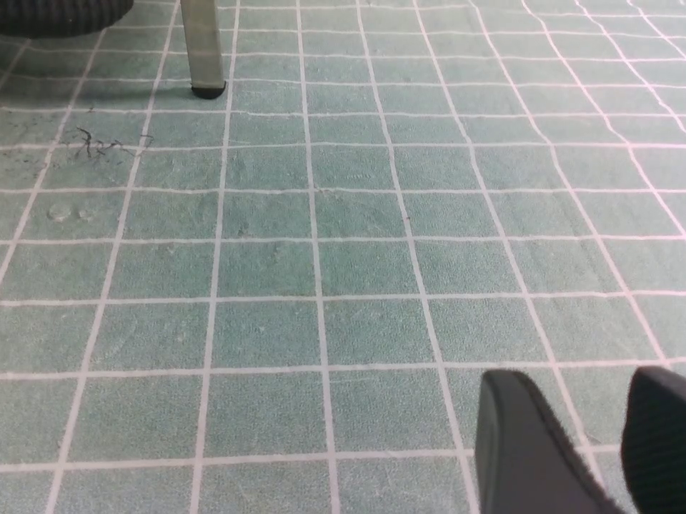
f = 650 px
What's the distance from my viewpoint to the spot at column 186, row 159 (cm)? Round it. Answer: It's 37 centimeters away.
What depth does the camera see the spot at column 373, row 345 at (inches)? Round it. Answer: Looks like 11 inches.
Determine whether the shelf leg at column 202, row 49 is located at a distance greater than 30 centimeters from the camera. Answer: yes
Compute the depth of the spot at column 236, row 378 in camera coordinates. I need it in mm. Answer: 267 millimeters or so.
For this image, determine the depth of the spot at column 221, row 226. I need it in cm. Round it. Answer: Roughly 33 centimeters from the viewpoint.
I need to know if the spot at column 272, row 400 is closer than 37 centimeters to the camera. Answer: yes
